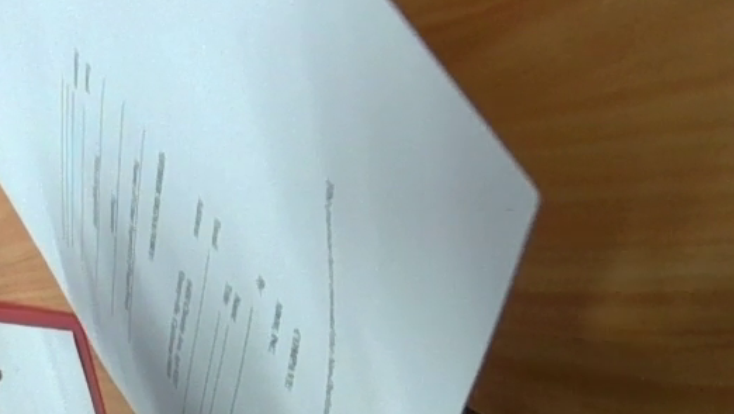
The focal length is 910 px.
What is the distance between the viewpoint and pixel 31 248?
37.2cm

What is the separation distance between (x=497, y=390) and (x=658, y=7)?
0.07m

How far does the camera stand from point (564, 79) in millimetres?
133

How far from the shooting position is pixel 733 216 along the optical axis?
118 mm

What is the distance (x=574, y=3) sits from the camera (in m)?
0.13

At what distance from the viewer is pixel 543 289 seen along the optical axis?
14.4cm

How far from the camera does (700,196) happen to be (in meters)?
0.12

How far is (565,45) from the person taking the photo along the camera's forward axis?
13.2 cm

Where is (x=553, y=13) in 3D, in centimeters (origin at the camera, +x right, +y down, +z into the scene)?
(2.4, -2.5, 13.2)

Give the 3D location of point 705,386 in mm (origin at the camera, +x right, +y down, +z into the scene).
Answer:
(42, 23, 126)

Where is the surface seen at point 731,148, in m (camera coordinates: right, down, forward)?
(0.041, -0.006, 0.116)

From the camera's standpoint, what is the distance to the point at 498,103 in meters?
0.14

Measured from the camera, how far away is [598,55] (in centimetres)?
12.8
